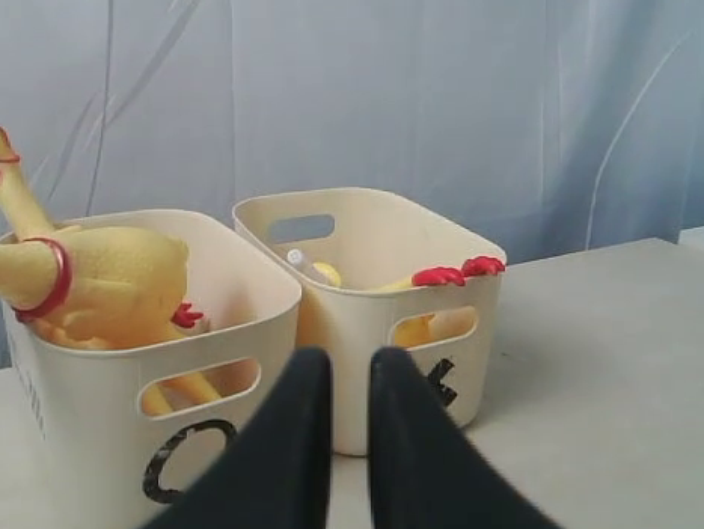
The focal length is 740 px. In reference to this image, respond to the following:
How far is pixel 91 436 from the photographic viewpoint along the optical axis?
459mm

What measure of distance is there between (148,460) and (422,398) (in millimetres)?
403

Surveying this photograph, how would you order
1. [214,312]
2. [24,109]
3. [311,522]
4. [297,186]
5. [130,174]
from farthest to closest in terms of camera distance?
[297,186]
[130,174]
[24,109]
[214,312]
[311,522]

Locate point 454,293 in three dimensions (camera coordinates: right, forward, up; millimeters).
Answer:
(75, 545, -21)

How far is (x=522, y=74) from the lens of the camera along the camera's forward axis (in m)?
1.023

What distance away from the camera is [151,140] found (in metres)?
0.833

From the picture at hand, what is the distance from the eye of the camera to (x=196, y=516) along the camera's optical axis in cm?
7.3

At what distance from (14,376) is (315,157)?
426mm

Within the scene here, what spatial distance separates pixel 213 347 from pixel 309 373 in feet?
1.193

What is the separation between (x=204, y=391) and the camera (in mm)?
511

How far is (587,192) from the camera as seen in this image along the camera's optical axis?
1.146 m

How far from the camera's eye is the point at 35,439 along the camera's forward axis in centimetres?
59.7

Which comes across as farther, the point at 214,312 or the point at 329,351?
the point at 214,312

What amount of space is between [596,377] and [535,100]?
479mm

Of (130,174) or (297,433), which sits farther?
(130,174)

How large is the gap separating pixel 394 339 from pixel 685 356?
367mm

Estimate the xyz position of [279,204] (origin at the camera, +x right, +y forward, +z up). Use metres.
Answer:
(-0.072, 0.734, 0.060)

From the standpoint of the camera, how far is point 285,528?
7.2 cm

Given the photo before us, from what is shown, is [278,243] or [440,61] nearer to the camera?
[278,243]

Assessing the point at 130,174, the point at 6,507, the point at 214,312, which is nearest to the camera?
the point at 6,507

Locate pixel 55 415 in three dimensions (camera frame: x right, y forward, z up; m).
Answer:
(-0.186, 0.476, -0.093)

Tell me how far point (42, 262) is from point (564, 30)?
82.5cm

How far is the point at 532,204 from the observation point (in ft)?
3.626
